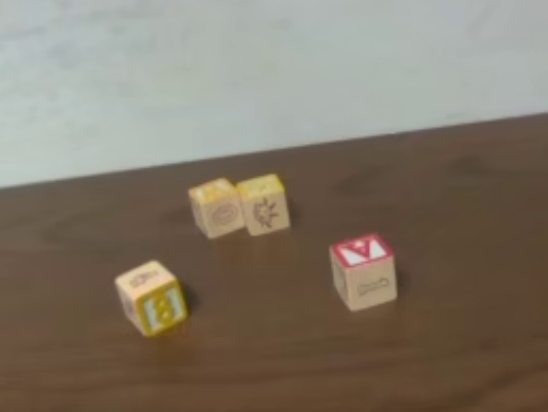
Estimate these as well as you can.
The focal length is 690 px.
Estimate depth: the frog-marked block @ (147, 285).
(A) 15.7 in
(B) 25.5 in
(A) 15.7 in

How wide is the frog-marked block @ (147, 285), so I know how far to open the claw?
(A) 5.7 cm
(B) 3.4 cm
(B) 3.4 cm

